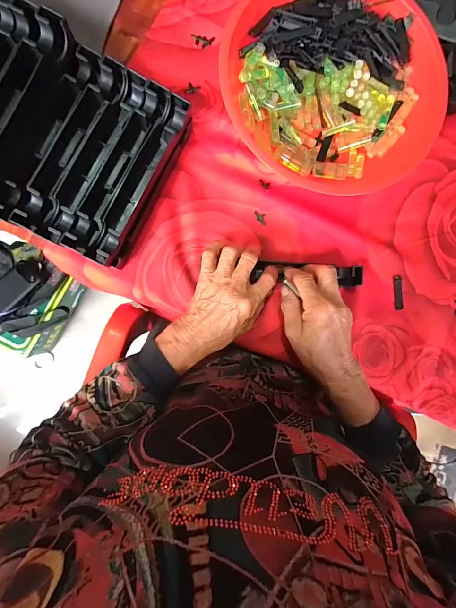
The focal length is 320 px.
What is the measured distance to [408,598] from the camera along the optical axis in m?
0.184

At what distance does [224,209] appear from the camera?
396 millimetres

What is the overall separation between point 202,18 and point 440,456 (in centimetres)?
99.8

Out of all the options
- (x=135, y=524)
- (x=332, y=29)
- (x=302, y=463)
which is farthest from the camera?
(x=332, y=29)

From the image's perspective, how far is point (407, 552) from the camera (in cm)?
21.8

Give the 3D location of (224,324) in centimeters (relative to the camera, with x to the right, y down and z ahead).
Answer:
(-0.4, 2.1, 34.1)

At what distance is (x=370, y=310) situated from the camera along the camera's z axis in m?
0.421

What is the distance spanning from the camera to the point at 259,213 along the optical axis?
40.0 cm

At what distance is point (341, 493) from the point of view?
0.233m

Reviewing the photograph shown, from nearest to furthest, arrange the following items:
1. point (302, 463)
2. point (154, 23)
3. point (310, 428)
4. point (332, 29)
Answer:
point (302, 463) → point (310, 428) → point (332, 29) → point (154, 23)

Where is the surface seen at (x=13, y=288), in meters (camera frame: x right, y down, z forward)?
(-0.510, -0.037, 0.780)

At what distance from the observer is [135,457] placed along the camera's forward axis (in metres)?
0.240

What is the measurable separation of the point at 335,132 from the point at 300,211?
10.9 centimetres

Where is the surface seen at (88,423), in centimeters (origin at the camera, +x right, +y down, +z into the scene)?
(-13.7, 11.7, 32.1)

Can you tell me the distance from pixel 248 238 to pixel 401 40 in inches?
11.15

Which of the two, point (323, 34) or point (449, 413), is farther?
point (449, 413)

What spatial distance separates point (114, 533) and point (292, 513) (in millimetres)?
109

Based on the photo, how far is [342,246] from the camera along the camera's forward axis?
40.5 cm

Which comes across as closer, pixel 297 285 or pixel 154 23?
pixel 297 285

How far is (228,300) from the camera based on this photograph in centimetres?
33.3

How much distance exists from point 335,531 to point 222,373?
0.201m

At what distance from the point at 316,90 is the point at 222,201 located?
0.600 feet

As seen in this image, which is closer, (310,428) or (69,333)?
(310,428)
